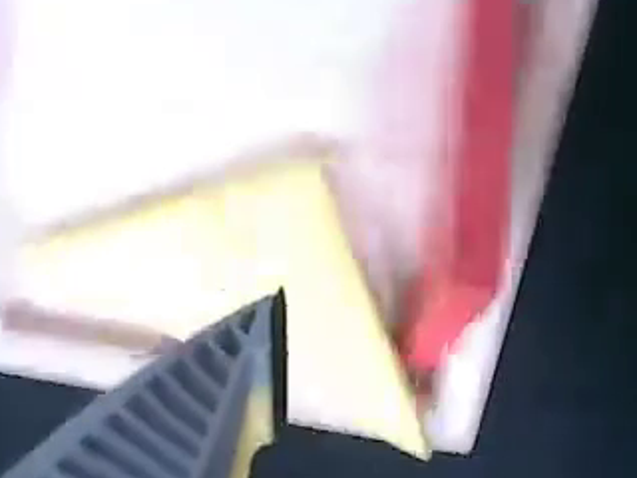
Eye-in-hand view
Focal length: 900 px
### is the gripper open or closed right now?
it's hard to say, since only one finger is clearly in view.

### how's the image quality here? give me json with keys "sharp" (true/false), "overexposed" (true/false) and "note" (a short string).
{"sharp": false, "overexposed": true, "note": "blurry, with the bright areas washed out"}

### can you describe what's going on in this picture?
a grey ribbed gripper finger reaches in from the bottom left over a yellow, pointed flat shape. the yellow shape lies on a white surface with a long red strip to its right, and the area around the white surface is black.

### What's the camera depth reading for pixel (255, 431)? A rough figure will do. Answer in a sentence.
The camera is 4 inches from pixel (255, 431).

